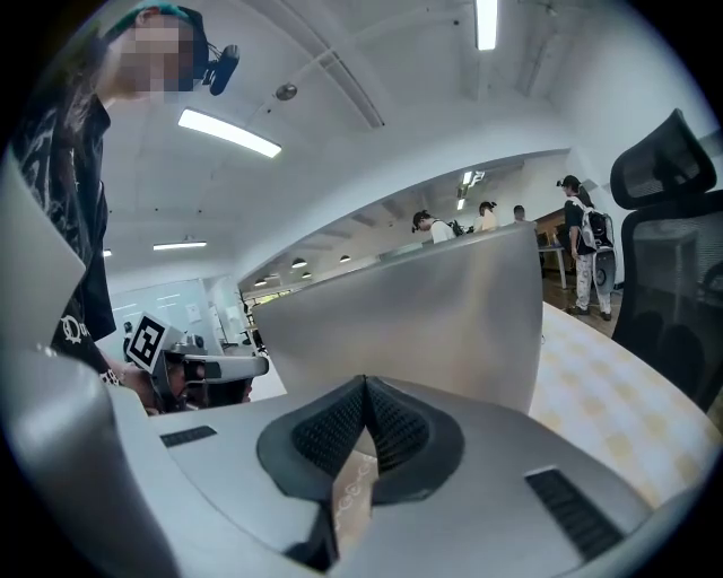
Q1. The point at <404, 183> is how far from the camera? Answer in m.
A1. Approximately 2.444 metres

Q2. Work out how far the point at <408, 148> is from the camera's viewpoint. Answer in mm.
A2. Approximately 2285 millimetres

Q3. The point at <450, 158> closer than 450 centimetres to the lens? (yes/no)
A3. Yes

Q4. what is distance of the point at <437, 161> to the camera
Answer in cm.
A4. Approximately 215.6 centimetres

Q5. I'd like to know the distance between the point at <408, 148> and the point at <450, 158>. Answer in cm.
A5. Approximately 70.4 centimetres

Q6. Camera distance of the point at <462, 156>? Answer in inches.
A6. Approximately 77.8 inches

